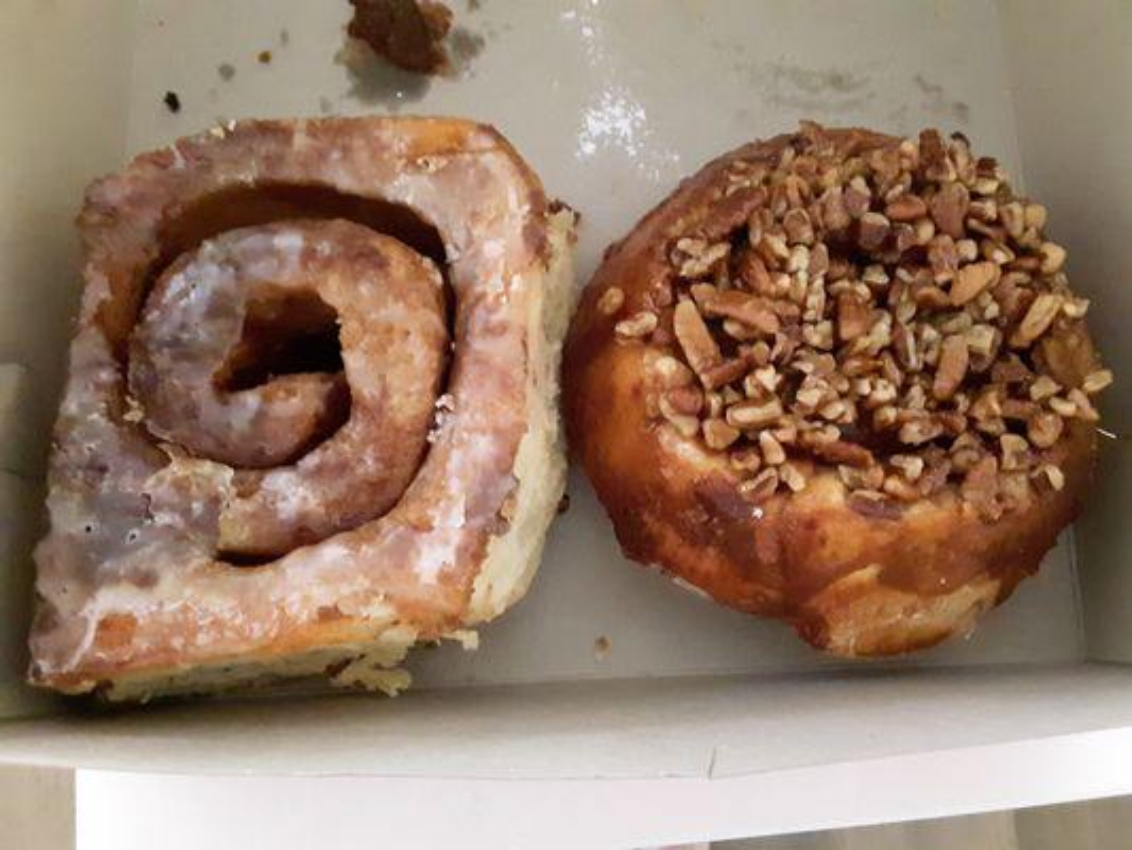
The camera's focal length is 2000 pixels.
i need the depth for the chopped pecan at pixel (695, 338)
Answer in centimetres. 39.6 centimetres.
i need the depth for the pecan topping
Answer in centimetres. 39.8 centimetres.
i need the depth for the spot at pixel (791, 351)
Answer in centimetres. 39.5 centimetres.
i need the depth for the spot at pixel (933, 207)
Answer in centimetres. 40.8 centimetres.
i need the depth for the spot at pixel (92, 583)
Answer in centimetres. 38.0 centimetres.
i need the depth for the spot at pixel (255, 547)
Answer in centimetres. 38.3 centimetres.
